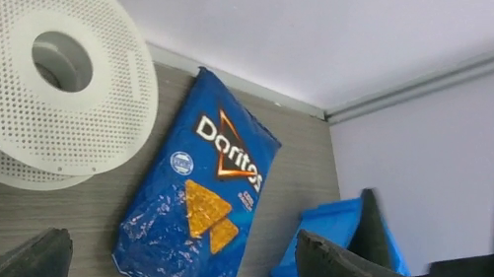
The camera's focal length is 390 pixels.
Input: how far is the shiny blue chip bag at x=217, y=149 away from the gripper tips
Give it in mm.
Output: 350
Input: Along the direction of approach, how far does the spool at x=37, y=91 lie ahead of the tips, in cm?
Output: 17.5
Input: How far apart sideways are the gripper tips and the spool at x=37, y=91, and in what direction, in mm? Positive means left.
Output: 117
